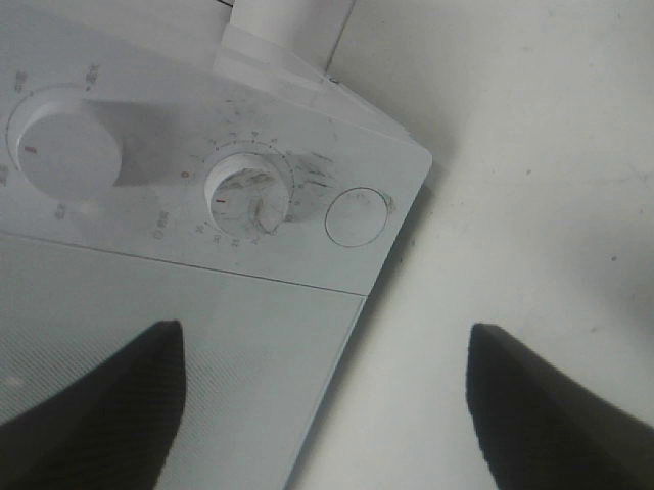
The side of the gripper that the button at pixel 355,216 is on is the right.
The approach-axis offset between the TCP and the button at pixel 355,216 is 0.154 meters.
